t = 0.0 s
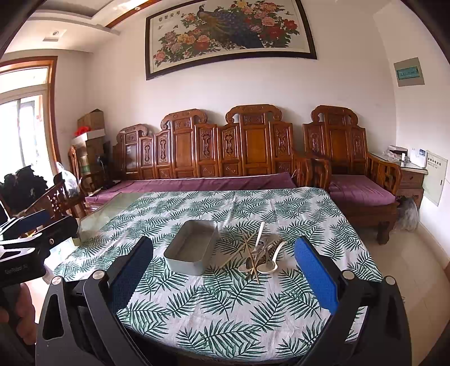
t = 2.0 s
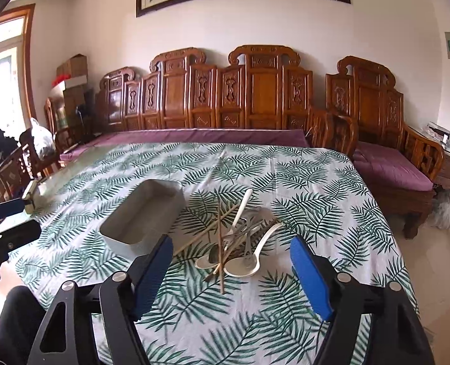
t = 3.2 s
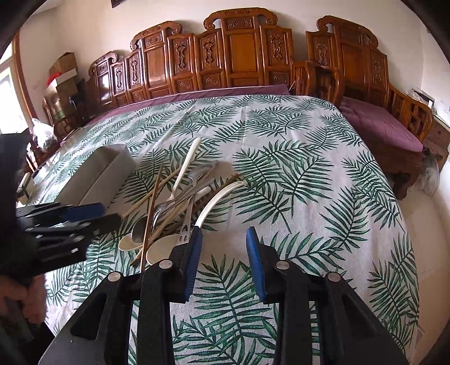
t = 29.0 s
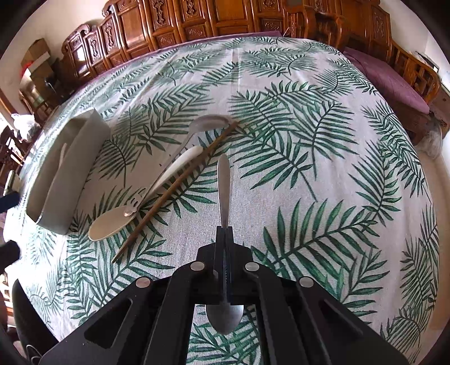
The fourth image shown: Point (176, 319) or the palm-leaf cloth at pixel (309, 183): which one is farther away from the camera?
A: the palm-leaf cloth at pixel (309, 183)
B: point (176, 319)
A
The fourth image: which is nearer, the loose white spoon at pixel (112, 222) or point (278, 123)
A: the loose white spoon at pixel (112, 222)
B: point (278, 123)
A
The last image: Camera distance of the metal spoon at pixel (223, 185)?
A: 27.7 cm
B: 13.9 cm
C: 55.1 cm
B
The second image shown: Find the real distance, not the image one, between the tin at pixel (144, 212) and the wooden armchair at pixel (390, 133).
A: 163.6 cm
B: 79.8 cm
A
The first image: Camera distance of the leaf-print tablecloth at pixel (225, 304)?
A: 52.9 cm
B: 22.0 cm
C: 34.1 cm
C
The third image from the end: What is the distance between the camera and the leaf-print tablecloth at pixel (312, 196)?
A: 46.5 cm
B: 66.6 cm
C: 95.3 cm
A
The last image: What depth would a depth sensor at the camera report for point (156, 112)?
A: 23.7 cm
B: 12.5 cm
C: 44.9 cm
A
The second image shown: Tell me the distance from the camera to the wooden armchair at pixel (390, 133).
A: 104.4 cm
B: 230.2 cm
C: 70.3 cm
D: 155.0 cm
A
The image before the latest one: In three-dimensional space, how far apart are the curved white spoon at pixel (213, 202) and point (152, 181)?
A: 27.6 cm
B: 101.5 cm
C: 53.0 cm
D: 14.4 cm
D
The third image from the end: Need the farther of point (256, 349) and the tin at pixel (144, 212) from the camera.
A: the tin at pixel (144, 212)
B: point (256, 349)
A
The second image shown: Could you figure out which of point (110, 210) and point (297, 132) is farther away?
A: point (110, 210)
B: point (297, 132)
B
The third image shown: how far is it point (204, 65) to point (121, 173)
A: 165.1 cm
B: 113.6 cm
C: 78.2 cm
B
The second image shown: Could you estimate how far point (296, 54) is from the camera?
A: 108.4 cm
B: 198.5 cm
A
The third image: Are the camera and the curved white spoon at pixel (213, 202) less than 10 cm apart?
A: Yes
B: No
B
